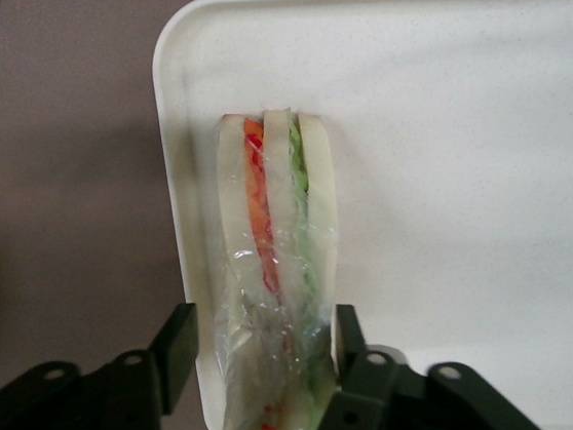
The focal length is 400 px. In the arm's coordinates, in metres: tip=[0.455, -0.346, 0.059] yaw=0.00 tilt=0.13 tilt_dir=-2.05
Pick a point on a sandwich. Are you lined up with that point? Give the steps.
Sandwich: at (274, 281)
Going straight down, the gripper lands at: (267, 321)
Gap right in the picture ≈ 0.004 m
Gap up in the picture ≈ 0.021 m
Picture right, in the arm's axes = (cos(yaw), sin(yaw)) = (cos(0.00), sin(0.00)) = (1.000, 0.000)
Picture up, in the arm's axes = (-sin(yaw), cos(yaw)) = (0.000, 1.000)
Move = gap right × picture right + gap up × picture up = 0.004 × (1.000, 0.000) + 0.021 × (0.000, 1.000) = (0.004, 0.021) m
Goal = tip + move = (0.455, -0.346) + (0.004, 0.021) = (0.459, -0.325) m
Length of the move = √(0.004² + 0.021²) = 0.021 m
Lined up (within 0.02 m)? 0.021 ≥ 0.02, so no
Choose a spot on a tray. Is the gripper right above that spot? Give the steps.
Tray: at (459, 148)
Going straight down, the gripper lands at: (267, 321)
Gap right in the picture ≈ 0.090 m
Gap up in the picture ≈ 0.061 m
Picture right, in the arm's axes = (cos(yaw), sin(yaw)) = (cos(0.00), sin(0.00)) = (1.000, 0.000)
Picture up, in the arm's axes = (-sin(yaw), cos(yaw)) = (0.000, 1.000)
Move = gap right × picture right + gap up × picture up = 0.090 × (1.000, 0.000) + 0.061 × (0.000, 1.000) = (0.090, 0.061) m
Goal = tip + move = (0.455, -0.346) + (0.090, 0.061) = (0.545, -0.285) m
Length of the move = √(0.090² + 0.061²) = 0.109 m
Lined up (within 0.02 m)? 0.109 ≥ 0.02, so no
